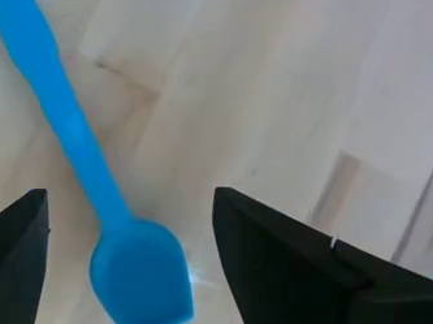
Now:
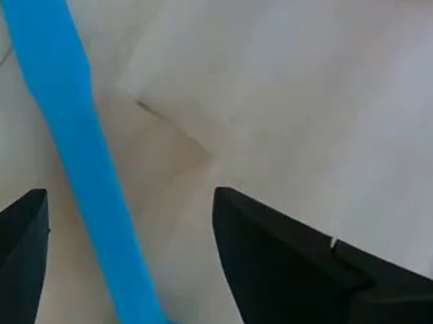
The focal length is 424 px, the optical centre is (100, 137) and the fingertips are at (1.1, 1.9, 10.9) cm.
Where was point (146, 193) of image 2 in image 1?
[111, 127]
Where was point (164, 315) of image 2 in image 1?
[134, 216]
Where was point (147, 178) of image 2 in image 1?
[110, 117]
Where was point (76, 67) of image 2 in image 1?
[47, 47]
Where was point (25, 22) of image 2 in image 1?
[6, 16]
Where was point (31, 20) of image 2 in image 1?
[10, 14]
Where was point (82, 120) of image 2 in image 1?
[58, 86]
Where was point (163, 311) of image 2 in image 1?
[133, 213]
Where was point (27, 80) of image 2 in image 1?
[14, 60]
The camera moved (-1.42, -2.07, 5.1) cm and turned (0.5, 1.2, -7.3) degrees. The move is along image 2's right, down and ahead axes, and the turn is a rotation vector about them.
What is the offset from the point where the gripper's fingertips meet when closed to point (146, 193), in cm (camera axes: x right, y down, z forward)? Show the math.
Match in image 1: (111, 127)
Lens distortion: small
Without the rotation = (111, 127) rotated by (-0.5, -1.2, 7.3) degrees = (103, 132)
Disparity in y = 132 - 193 = -61 px
Pixels from centre = 132 - 137 = -5 px
Depth = (focal length * move down - pixels from centre * move ahead) / disparity = (424 * (-2.07) - (-5) * 5.1) / (-61) = (-877.68 - (-25.5)) / (-61) = -852.18 / (-61) = 14.0 cm
Right of the camera = (x - centre x) * depth / focal length = (146 - 100) * 14.0 / 424 = 1.5 cm
Down from the camera = (y - centre y) * depth / focal length = (193 - 137) * 14.0 / 424 = 1.8 cm
From the fingertips = (right, down, depth) - fingertips = (1.5, 1.8, 14.0) - (1.1, 1.9, 10.9) = (0.4, -0.1, 3.1) cm
Is that point where the fingertips would close? no
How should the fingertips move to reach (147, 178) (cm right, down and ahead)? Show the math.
Match in image 1: (110, 117)
Lens distortion: small
Without the rotation = (110, 117) rotated by (-0.5, -1.2, 7.3) degrees = (103, 122)
Disparity in y = 122 - 178 = -56 px
Pixels from centre = 122 - 137 = -15 px
Depth = (focal length * move down - pixels from centre * move ahead) / disparity = (424 * (-2.07) - (-15) * 5.1) / (-56) = (-877.68 - (-76.5)) / (-56) = -801.18 / (-56) = 14.3 cm
Right of the camera = (x - centre x) * depth / focal length = (147 - 100) * 14.3 / 424 = 1.6 cm
Down from the camera = (y - centre y) * depth / focal length = (178 - 137) * 14.3 / 424 = 1.4 cm
From the fingertips = (right, down, depth) - fingertips = (1.6, 1.4, 14.3) - (1.1, 1.9, 10.9) = (0.5, -0.5, 3.4) cm
Is that point where the fingertips would close? no
